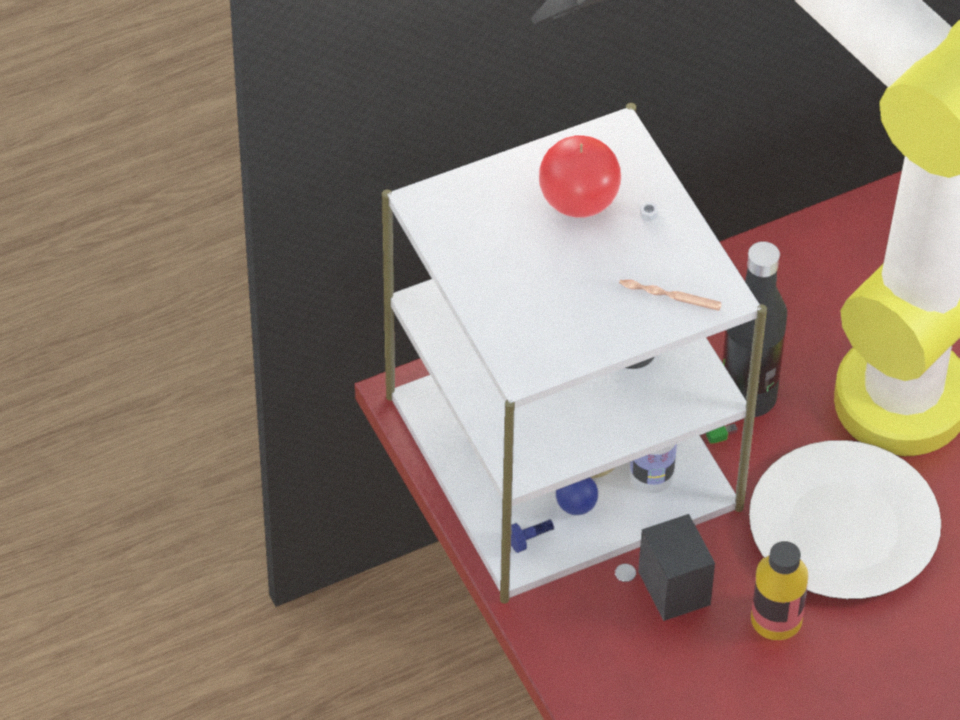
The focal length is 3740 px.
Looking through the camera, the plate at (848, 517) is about 3.73 m away.
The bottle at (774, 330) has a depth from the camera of 3.70 m.
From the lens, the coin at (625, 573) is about 3.69 m away.
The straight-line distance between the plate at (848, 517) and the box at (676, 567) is 0.22 m.
